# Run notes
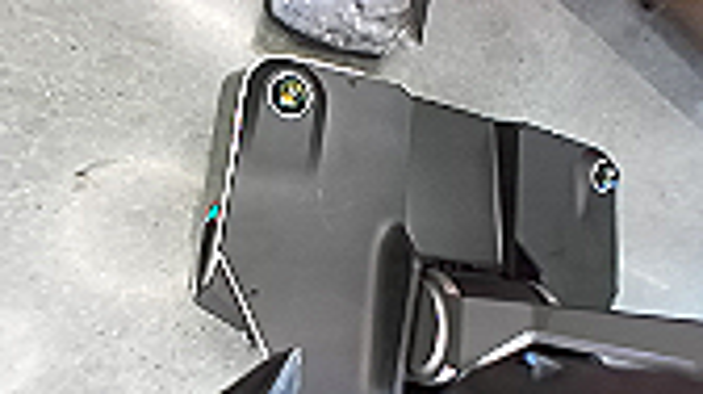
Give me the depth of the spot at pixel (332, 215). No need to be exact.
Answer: around 18 inches
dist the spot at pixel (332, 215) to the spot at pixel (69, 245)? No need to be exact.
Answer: around 20 inches
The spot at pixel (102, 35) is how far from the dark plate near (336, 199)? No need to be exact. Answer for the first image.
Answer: around 21 inches
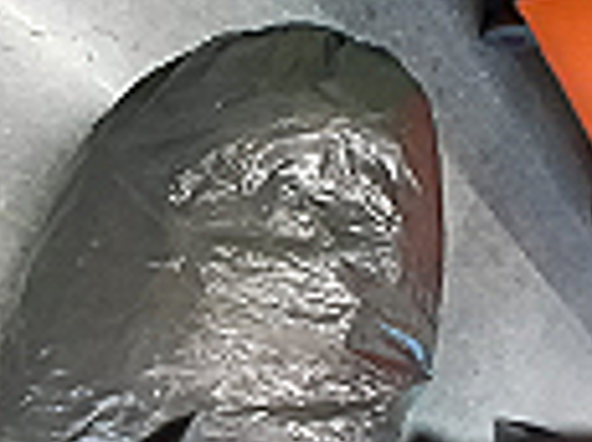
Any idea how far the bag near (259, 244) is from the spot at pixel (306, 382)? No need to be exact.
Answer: around 3 inches
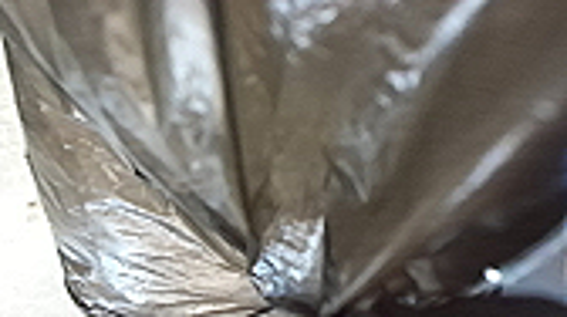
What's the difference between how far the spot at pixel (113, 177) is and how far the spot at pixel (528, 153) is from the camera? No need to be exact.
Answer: around 3 inches
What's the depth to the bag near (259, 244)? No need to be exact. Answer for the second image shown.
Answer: around 9 inches
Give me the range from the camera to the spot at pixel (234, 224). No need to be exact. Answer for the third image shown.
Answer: around 5 inches
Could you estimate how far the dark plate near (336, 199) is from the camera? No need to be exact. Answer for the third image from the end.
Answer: around 19 inches
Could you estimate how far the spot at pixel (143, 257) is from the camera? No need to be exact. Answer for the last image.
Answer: around 6 inches
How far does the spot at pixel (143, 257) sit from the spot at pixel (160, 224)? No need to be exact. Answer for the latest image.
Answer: around 1 inch
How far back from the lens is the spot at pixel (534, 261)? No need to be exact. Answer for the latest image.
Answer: around 4 inches
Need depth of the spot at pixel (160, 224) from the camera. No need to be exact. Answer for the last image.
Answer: around 6 inches
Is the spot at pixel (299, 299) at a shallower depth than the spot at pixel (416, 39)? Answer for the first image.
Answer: yes
